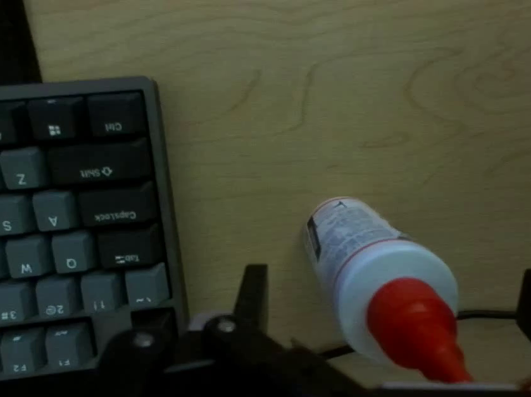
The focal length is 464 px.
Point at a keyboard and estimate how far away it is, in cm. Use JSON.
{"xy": [41, 221], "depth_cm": 20.5}
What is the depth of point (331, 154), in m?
0.245
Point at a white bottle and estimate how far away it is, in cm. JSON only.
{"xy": [353, 244], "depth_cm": 17.2}
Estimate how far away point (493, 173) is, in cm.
25.8
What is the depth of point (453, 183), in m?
0.256
